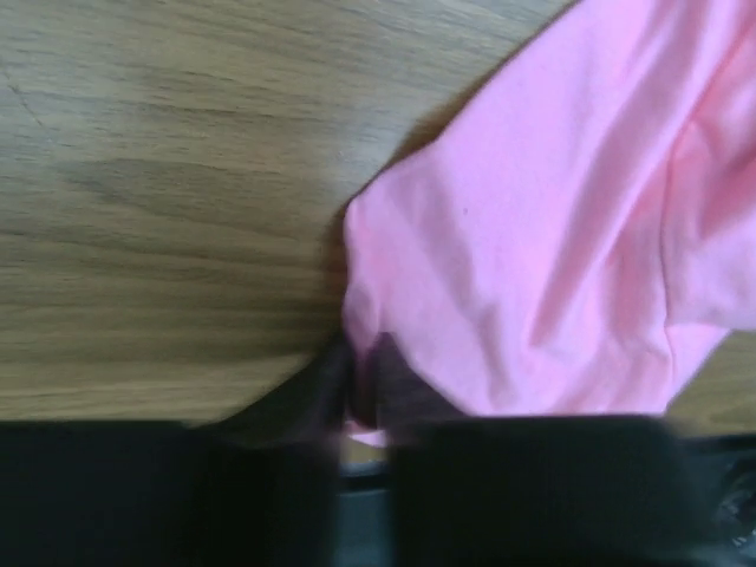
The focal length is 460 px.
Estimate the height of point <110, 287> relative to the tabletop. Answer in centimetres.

around 0.0 centimeters

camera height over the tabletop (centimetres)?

around 11.5 centimeters

